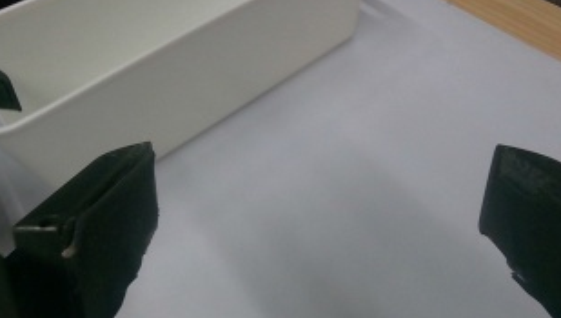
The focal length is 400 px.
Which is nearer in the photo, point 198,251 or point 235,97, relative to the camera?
point 198,251

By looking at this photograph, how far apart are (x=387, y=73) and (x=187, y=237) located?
0.201 meters

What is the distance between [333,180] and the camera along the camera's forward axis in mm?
269

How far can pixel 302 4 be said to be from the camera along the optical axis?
0.857ft

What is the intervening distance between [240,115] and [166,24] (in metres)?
0.098

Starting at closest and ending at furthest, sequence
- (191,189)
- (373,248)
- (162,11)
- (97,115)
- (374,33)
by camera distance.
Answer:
(97,115), (373,248), (191,189), (162,11), (374,33)

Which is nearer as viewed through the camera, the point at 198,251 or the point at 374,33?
the point at 198,251

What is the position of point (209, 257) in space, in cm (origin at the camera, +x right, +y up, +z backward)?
(-4.3, -6.0, -24.4)

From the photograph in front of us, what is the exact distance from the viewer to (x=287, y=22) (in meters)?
0.265

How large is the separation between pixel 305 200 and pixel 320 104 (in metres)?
0.084

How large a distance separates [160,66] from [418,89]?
19.8 centimetres

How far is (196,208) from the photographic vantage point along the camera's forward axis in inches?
10.34

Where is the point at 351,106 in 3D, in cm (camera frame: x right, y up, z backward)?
(5.4, 4.1, -30.4)

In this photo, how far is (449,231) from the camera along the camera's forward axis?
0.804ft

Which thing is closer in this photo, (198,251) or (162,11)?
(198,251)

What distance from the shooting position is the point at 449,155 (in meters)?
0.275

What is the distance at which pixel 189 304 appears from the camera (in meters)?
0.229

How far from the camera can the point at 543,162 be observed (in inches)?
3.01

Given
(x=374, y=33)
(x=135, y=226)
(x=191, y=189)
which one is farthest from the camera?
(x=374, y=33)

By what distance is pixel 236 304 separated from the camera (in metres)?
0.228

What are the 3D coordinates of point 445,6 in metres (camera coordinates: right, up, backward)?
(0.155, 0.144, -0.365)

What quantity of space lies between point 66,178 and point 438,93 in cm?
26.8

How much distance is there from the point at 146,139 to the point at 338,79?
0.158 metres
